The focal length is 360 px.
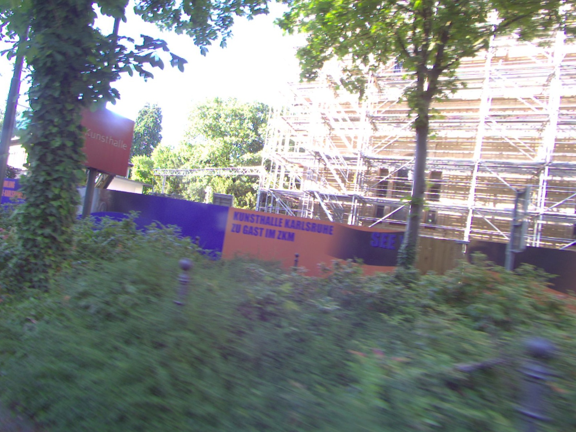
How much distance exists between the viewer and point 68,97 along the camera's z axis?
13.0 feet

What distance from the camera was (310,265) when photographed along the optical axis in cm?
919

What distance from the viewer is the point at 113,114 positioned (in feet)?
27.4

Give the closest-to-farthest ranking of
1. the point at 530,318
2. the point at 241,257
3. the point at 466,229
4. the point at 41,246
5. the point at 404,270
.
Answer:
the point at 41,246 → the point at 530,318 → the point at 404,270 → the point at 241,257 → the point at 466,229

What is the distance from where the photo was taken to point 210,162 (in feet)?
145

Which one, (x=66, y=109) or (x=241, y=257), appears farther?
(x=241, y=257)

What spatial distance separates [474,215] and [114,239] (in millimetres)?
17494

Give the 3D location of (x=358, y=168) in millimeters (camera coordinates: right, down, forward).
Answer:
(3381, -2183, 17393)

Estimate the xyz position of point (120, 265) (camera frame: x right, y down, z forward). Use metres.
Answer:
(-2.53, 0.71, 5.21)

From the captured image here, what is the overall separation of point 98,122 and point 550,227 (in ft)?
62.3

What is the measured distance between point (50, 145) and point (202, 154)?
4137 cm

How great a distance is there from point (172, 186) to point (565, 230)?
134ft

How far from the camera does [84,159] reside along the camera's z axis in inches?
166

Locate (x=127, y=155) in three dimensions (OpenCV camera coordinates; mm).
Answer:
(-4065, -1477, 8817)

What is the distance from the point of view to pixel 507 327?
427 cm

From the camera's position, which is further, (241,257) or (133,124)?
(133,124)

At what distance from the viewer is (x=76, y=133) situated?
4080mm

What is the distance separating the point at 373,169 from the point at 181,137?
3767cm

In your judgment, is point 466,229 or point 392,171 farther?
point 392,171

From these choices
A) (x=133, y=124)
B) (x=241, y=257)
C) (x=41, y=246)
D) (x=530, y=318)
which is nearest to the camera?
(x=41, y=246)

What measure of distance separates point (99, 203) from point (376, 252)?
316 inches

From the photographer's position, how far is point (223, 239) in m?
9.58

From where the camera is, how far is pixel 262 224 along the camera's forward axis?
9.53m
